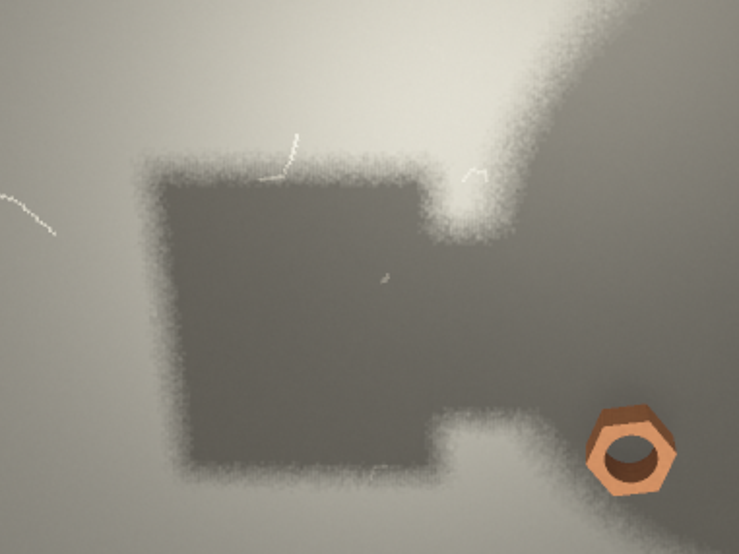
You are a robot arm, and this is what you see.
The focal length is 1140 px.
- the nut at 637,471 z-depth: 5 in
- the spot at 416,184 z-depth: 5 in
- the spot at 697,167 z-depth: 5 in
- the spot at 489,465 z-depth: 6 in
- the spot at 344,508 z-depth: 6 in
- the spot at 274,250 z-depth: 6 in
